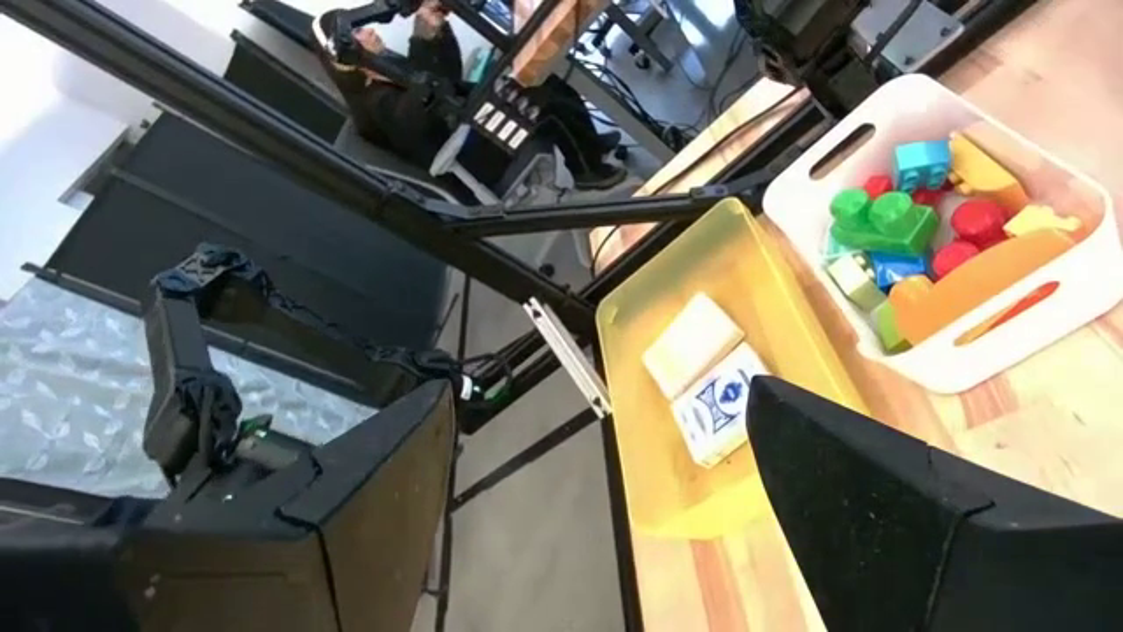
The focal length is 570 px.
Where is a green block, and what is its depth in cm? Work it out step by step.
Location: (886, 225)
Edge pixels: (832, 216), (937, 226)
Size in the image = √((937 - 832)² + (226 - 216)²) = 105 px
Physical size ≈ 7.0 cm
Depth = focal length · physical size / size in the image = 570 · 7.0 / 105 = 38.0 cm
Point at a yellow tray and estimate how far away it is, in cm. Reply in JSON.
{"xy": [727, 499], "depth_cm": 39.8}
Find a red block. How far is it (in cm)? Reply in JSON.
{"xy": [953, 255], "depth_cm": 35.9}
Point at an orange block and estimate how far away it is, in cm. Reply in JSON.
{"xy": [930, 304], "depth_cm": 34.2}
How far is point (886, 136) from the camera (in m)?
0.44
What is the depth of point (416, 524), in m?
0.09
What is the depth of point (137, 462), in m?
1.88
